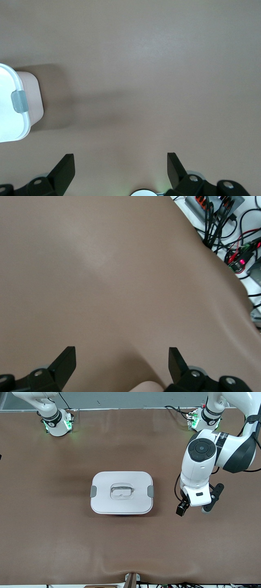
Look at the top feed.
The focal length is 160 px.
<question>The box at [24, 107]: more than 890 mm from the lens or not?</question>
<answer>no</answer>
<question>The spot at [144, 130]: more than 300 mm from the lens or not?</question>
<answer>yes</answer>
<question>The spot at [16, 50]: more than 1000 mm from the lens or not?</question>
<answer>no</answer>
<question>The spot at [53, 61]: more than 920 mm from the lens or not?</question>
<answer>no</answer>
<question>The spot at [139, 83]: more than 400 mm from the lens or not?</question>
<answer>yes</answer>
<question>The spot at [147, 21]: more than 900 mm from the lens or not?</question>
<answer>no</answer>
